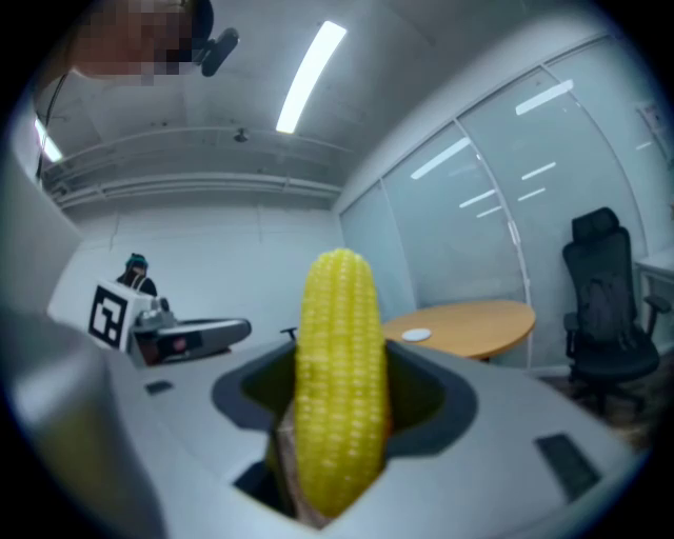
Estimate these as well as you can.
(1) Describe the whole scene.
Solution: A fisheye view from a gripper shows a yellow corn cob held upright in front of the camera, inside a white-walled office room. On the right there are frosted glass panels, a rounded wooden table with a white round item on it, and a black office chair. On the left is another device with a black-and-white square marker, and a person is partly visible behind it.
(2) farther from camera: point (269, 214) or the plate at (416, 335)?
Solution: Point (269, 214)
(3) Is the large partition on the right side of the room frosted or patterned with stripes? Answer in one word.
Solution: Frosted
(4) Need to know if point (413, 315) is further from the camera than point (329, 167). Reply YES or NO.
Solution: NO
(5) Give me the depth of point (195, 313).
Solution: 1.61 metres
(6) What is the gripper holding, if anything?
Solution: A yellow corn cob
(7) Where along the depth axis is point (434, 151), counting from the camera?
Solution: 1.21 metres
